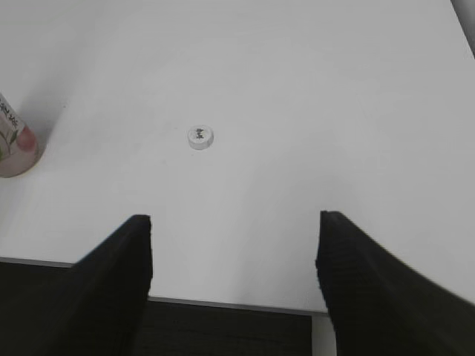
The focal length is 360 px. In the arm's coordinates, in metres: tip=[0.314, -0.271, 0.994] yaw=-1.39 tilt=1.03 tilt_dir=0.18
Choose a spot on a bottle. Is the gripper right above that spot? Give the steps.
Bottle: at (18, 144)
Where the gripper would land: (231, 349)
Error right in the picture ~ -0.229 m
Error up in the picture ~ 0.200 m
Picture right, in the arm's axes = (cos(yaw), sin(yaw)) = (cos(-1.39), sin(-1.39)) = (0.180, -0.984)
Picture up, in the arm's axes = (-sin(yaw), cos(yaw)) = (0.984, 0.180)
Move = error right * picture right + error up * picture up = -0.229 * (0.180, -0.984) + 0.200 * (0.984, 0.180) = (0.156, 0.261) m
Goal = tip + move = (0.314, -0.271) + (0.156, 0.261) = (0.470, -0.010) m
Length of the move = sqrt(0.156**2 + 0.261**2) = 0.304 m
Lined up (within 0.02 m)? 0.304 >= 0.02, so no
